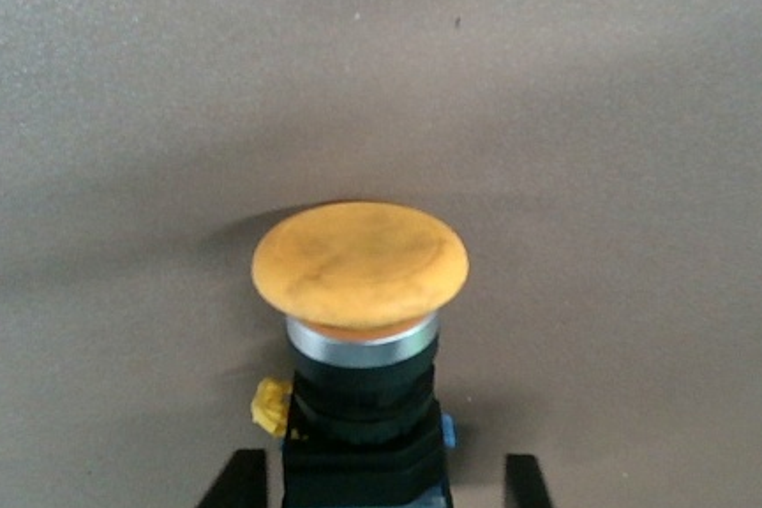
How wide is the small orange-capped push-button near (353, 268), so I know how far to open the claw (cm)?
Answer:
3.7 cm
Estimate depth: the small orange-capped push-button near (353, 268). Answer in cm.
Answer:
11.4 cm
